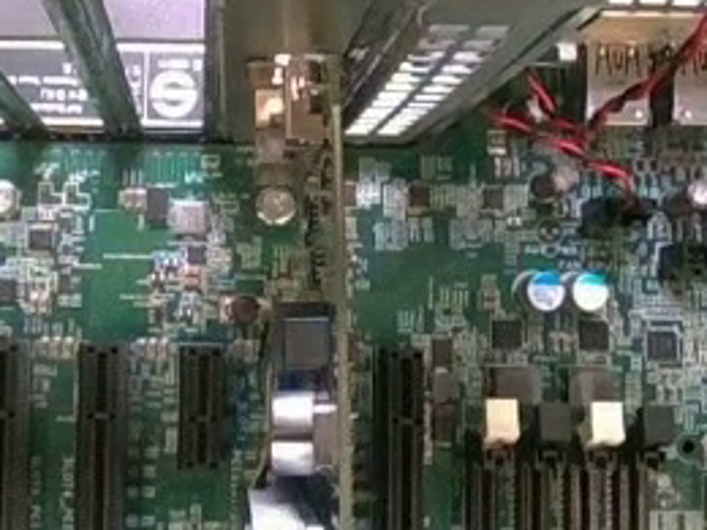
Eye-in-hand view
| true distance the green motherboard seen at (77, 232) to the spot at (186, 305) | 2.8 centimetres |
| true distance the spot at (224, 316) to the spot at (112, 25) | 9.4 centimetres |
| true distance the spot at (161, 126) to the spot at (382, 240) | 5.3 centimetres |
| true distance the spot at (208, 313) to the spot at (237, 180) | 2.9 centimetres |
